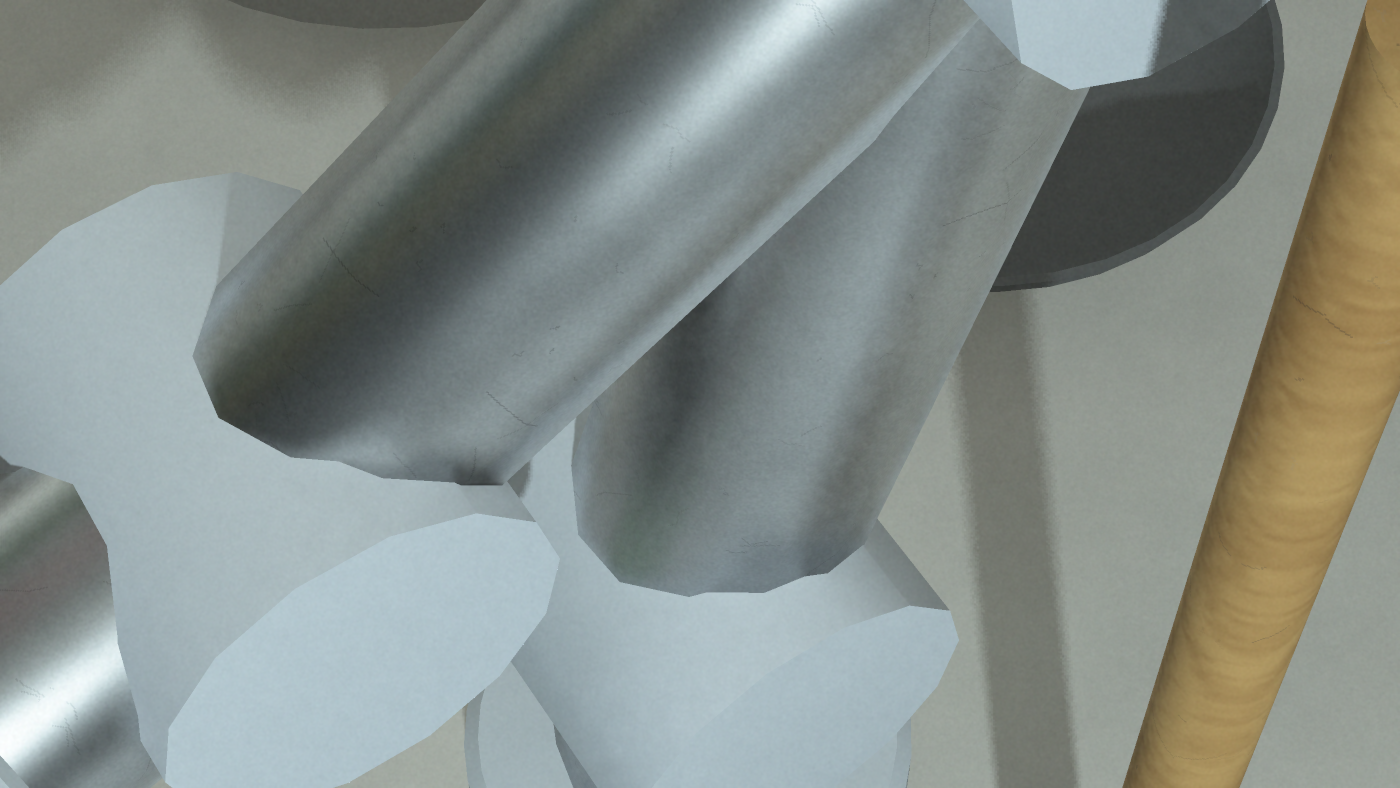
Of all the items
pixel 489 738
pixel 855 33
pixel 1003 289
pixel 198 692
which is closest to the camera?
pixel 855 33

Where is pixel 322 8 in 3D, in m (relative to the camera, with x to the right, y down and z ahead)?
(-0.121, -0.123, 0.858)

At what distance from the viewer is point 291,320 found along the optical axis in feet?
1.665

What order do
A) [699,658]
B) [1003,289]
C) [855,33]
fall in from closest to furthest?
[855,33] < [699,658] < [1003,289]

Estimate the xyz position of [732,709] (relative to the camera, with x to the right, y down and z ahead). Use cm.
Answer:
(0.7, 6.8, 57.8)

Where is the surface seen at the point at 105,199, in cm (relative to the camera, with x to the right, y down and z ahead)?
(-18.6, -6.1, 84.1)

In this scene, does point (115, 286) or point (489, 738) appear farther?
point (489, 738)

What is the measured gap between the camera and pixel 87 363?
1.736 feet

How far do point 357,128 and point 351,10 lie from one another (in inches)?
1.50

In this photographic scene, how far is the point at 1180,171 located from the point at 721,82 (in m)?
0.383

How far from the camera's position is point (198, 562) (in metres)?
0.507

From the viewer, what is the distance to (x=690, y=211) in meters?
0.479

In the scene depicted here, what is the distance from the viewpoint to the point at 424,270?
491 millimetres

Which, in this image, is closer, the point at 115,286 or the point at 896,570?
the point at 115,286

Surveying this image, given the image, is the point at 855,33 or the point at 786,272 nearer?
the point at 855,33

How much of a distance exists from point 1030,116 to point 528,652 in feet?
0.639

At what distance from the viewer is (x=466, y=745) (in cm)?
70.8

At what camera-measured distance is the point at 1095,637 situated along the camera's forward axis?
0.758 m

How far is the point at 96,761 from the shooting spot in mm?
525

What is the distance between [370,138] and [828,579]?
5.95 inches

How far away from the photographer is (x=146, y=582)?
51.2 cm

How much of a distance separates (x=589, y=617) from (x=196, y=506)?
11.5 centimetres
